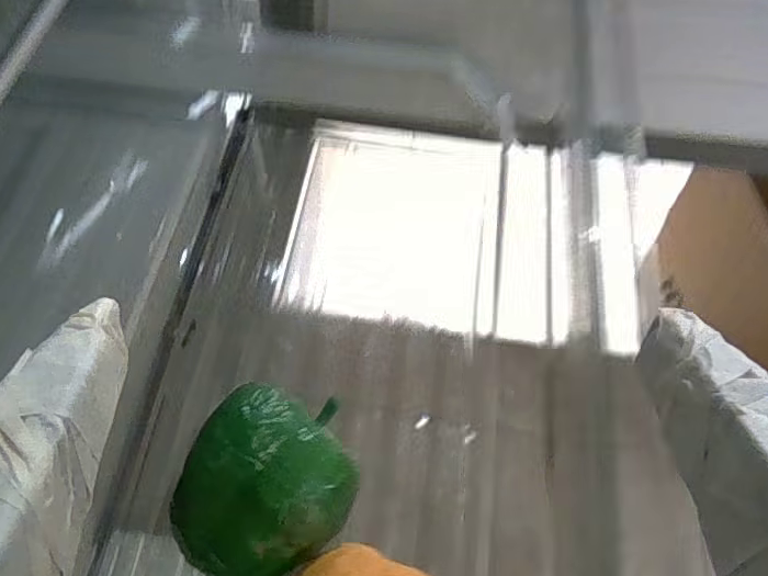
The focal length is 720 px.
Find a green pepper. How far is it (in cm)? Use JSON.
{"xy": [268, 482], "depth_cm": 32.2}
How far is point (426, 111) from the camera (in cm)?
48.8
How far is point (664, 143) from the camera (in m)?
0.508
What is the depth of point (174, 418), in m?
0.406
